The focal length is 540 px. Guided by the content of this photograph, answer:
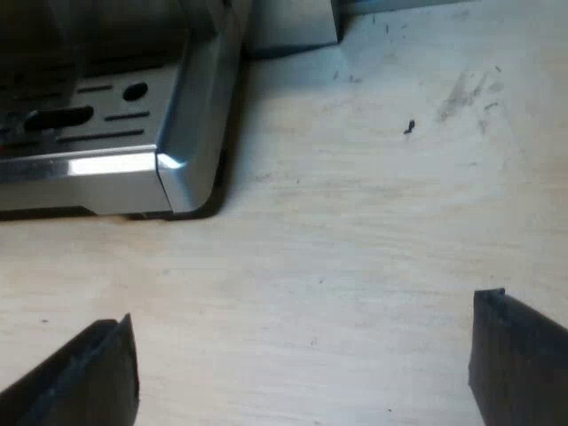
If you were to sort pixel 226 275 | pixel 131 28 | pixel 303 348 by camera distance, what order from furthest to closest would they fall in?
pixel 131 28 → pixel 226 275 → pixel 303 348

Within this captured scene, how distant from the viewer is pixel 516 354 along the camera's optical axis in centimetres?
8.8

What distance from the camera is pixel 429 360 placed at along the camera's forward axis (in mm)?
288

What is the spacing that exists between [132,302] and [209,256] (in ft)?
0.19

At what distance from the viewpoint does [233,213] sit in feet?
1.22

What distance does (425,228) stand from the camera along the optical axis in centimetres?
33.3

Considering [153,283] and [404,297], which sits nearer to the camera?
[404,297]

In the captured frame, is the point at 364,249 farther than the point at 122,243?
No

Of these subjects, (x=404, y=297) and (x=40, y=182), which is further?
(x=40, y=182)

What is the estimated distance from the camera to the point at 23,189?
37.7 cm

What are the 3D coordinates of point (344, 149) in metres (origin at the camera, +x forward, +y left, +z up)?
(0.382, -0.037, 0.052)

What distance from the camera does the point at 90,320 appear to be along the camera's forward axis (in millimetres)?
350

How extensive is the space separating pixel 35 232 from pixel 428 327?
0.29 metres

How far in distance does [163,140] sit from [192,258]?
0.259ft

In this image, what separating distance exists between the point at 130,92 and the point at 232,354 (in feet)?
0.66

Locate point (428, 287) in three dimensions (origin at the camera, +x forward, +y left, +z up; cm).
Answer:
(31.1, -7.8, -3.7)

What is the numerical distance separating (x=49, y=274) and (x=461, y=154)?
292 millimetres

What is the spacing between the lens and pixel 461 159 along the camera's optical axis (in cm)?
35.5

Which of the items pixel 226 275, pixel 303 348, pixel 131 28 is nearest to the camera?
pixel 303 348

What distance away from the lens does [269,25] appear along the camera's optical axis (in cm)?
43.6

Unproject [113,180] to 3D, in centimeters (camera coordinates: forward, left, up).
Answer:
(35.5, 11.7, 2.8)

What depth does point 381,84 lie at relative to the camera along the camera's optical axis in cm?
40.9
